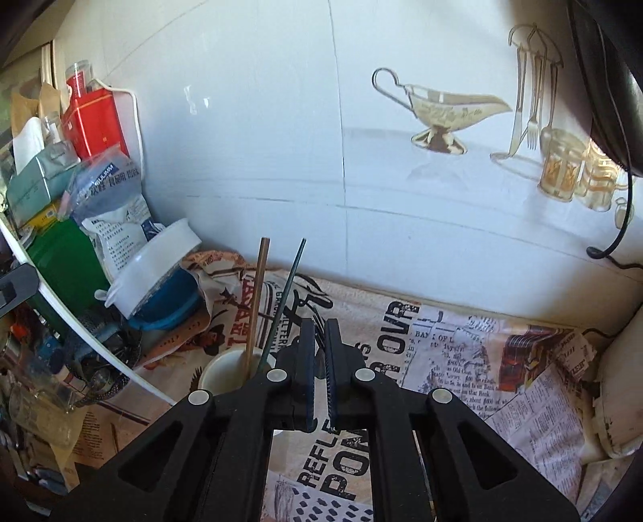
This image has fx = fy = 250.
Which is the closer of the two, the spot at pixel (402,62) or the spot at pixel (454,215)? Format: JSON
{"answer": "spot at pixel (402,62)"}
closer to camera: the spot at pixel (485,113) or the spot at pixel (400,293)? Format: JSON
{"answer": "spot at pixel (485,113)"}
Looking at this photo, what's the depth of the spot at pixel (313,124), in inches? Format: JSON
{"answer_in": 9.1}
Tell me the distance from the viewpoint to the spot at pixel (165,239). Use inches. Format: JSON
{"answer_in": 11.5}
